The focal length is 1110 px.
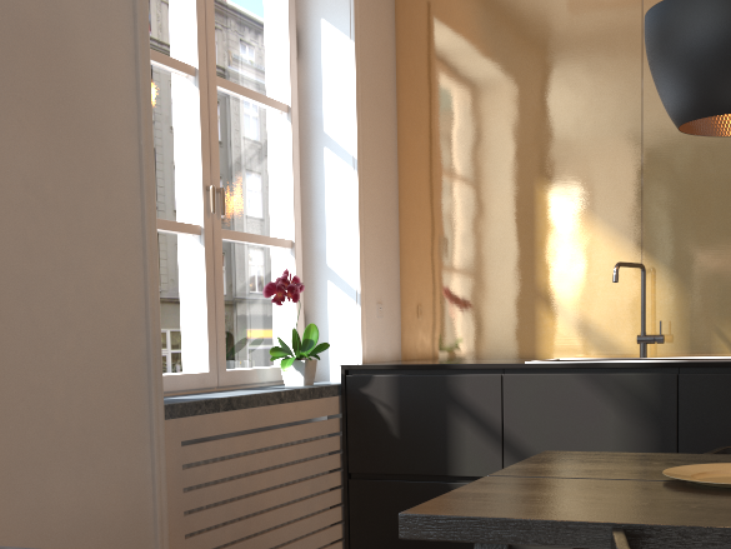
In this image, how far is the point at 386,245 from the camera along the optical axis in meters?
4.81

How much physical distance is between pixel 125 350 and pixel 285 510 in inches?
41.7

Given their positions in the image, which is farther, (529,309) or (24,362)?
(529,309)

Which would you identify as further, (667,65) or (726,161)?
(726,161)

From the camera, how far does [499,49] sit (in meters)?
4.80

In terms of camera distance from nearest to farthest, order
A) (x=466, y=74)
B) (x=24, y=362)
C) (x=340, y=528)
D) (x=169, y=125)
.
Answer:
1. (x=24, y=362)
2. (x=340, y=528)
3. (x=466, y=74)
4. (x=169, y=125)

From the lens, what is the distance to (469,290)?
481cm

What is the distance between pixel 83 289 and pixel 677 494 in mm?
1593

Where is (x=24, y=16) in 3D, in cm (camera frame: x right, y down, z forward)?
(-80, -60, 276)

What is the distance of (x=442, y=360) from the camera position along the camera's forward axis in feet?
15.1

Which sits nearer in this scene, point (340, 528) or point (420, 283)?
point (340, 528)

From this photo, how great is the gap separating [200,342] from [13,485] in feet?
38.5

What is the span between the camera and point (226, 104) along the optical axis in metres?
52.7

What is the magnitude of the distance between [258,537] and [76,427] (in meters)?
1.01

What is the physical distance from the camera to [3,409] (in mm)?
2578

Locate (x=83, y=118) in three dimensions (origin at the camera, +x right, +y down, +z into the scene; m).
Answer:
(-0.72, -0.39, 2.93)

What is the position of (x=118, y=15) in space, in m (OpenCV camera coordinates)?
(-0.66, -0.68, 3.11)

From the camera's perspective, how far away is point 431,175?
4895mm

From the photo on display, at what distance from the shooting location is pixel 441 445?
13.4ft

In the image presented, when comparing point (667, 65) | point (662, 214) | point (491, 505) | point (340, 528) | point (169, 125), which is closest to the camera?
point (491, 505)

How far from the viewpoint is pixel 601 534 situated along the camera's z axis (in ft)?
5.90

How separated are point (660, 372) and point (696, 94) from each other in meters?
1.78

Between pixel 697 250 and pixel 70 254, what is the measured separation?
2.61 meters
